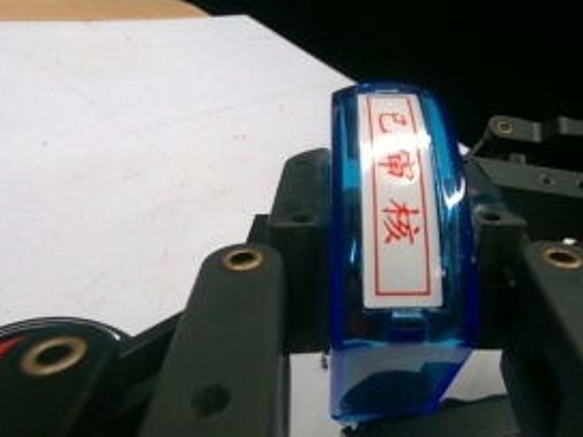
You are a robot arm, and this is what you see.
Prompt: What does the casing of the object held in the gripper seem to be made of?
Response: Clear, shiny plastic

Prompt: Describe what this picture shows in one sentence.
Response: A black robotic gripper holds a see-through blue stamp with a white label bearing red Chinese characters, above a white sheet.

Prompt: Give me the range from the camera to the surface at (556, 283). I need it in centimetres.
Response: 6.5 cm.

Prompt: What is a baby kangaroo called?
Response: A joey

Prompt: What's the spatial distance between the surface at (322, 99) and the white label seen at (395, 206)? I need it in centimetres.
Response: 37.8 cm.

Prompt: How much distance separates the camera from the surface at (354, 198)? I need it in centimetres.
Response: 7.9 cm.

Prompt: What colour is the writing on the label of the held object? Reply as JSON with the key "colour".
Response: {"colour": "red"}

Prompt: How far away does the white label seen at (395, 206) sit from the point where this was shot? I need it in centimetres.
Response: 7.8 cm.

